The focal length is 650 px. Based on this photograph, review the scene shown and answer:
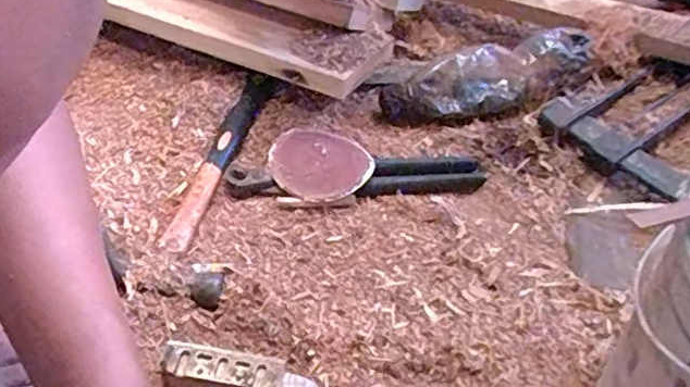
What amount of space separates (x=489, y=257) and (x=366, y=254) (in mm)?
104

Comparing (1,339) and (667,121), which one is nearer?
(1,339)

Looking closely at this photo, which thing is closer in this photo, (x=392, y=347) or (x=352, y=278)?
(x=392, y=347)

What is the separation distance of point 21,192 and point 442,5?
0.642 meters

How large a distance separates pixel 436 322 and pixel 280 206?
16.9cm

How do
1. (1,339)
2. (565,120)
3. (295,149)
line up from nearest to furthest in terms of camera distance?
(1,339) → (295,149) → (565,120)

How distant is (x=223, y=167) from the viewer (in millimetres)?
585

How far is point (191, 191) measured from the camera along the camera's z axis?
1.854 ft

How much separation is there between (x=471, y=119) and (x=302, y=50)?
184mm

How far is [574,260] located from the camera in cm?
56.7

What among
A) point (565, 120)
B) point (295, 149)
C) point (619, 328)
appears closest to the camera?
point (619, 328)

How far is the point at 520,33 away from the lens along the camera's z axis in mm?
806

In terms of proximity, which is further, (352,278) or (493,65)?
(493,65)

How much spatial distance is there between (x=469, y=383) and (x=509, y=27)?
1.620ft

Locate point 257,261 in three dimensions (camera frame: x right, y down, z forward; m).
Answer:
(-0.071, 0.055, 0.523)

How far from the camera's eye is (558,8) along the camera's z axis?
75.1cm

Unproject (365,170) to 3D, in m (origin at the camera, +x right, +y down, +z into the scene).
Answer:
(0.018, -0.021, 0.582)

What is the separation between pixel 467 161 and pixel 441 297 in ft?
0.545

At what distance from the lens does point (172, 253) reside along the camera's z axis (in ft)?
1.661

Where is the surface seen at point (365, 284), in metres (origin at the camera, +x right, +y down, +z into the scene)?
(0.016, 0.073, 0.527)

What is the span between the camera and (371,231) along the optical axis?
56.5cm

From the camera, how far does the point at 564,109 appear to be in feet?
2.229

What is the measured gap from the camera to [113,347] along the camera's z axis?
11.75 inches
